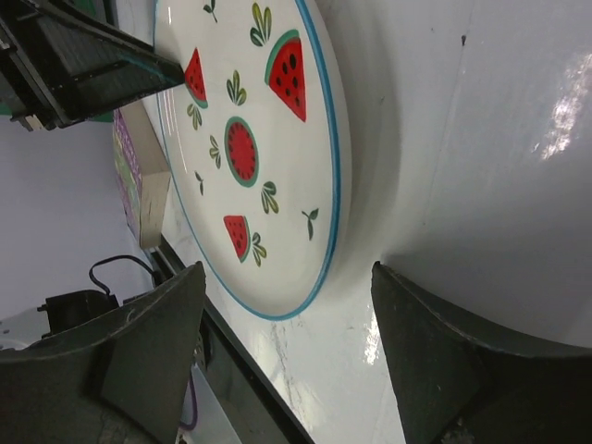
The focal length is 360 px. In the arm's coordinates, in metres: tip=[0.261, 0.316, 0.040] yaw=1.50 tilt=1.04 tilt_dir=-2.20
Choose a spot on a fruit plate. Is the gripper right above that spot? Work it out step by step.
Fruit plate: at (255, 131)
Where the gripper would land: (348, 251)
Offset right in the picture ≈ -0.073 m
Offset up in the picture ≈ 0.046 m
Picture right, in the arm's axes = (cos(yaw), sin(yaw)) = (cos(1.50), sin(1.50)) = (0.071, 0.997)
Picture up, in the arm's axes = (-sin(yaw), cos(yaw)) = (-0.997, 0.071)
Move = offset right × picture right + offset up × picture up = -0.073 × (0.071, 0.997) + 0.046 × (-0.997, 0.071) = (-0.051, -0.070) m
Target = tip + move = (0.261, 0.316) + (-0.051, -0.070) = (0.210, 0.246) m
Length of the move = √((-0.051)² + (-0.070)²) = 0.087 m
Lined up (within 0.02 m)? 0.087 ≥ 0.02, so no
